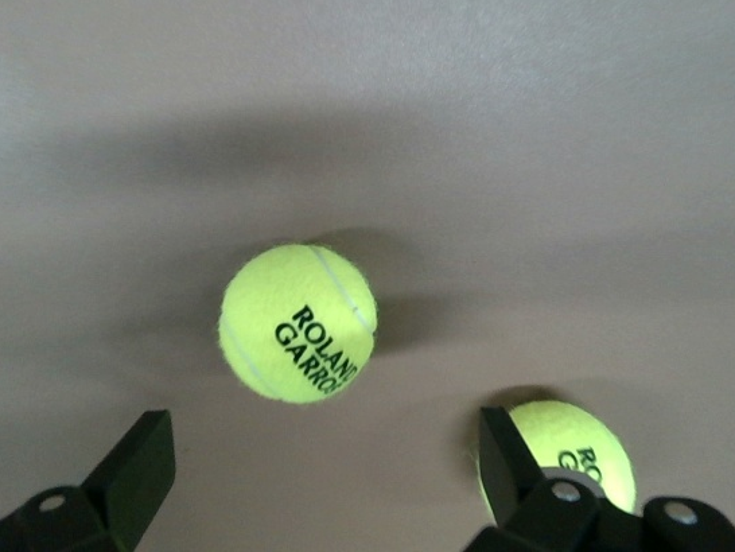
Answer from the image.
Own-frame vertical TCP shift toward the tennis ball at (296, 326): up
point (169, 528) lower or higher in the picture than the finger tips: lower
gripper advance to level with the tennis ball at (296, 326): 0.04 m
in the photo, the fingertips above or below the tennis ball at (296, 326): below
